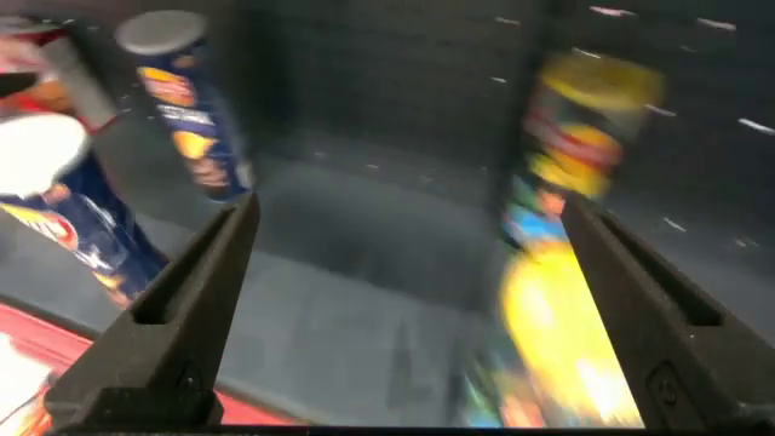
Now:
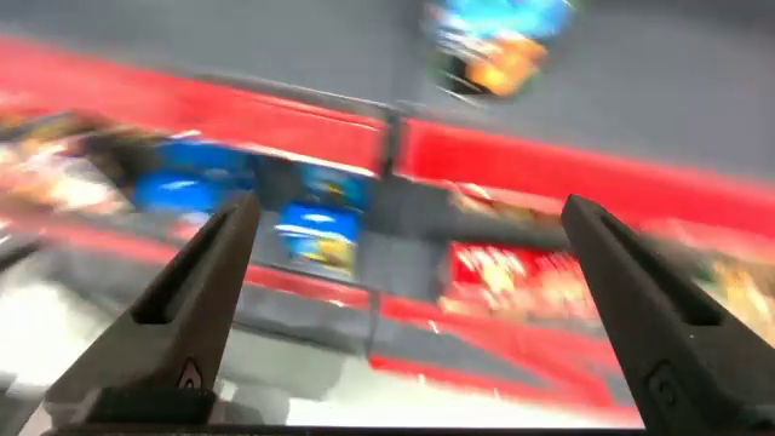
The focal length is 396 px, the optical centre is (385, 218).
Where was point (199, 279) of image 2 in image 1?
on the gripper
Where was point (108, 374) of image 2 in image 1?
on the gripper
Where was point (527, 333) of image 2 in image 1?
out of view
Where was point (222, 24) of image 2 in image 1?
[308, 360]
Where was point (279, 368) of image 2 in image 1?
out of view
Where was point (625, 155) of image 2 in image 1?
out of view
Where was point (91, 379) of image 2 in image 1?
on the gripper
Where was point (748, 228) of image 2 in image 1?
out of view
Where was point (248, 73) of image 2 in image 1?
[324, 415]
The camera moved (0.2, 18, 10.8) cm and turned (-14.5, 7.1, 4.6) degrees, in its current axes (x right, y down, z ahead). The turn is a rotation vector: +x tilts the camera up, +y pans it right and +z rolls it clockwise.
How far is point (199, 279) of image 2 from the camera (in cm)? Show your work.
Same point in image 1: it moves with the camera, so can't triangulate
Depth ≈ 8.7 cm
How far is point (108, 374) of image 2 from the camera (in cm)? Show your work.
Same point in image 1: it moves with the camera, so can't triangulate
Depth ≈ 6.5 cm
